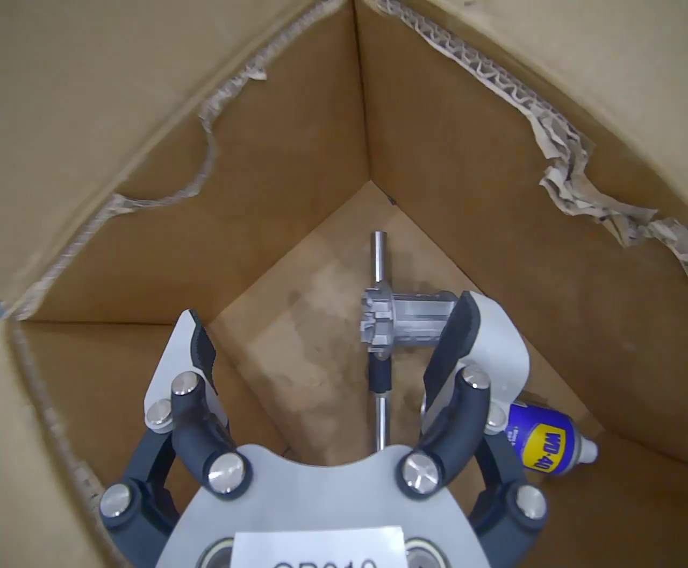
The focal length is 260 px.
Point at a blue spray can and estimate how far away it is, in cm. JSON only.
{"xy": [548, 442], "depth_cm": 15.7}
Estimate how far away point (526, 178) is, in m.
0.104
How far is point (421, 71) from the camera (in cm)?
11.0
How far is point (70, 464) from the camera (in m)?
0.105
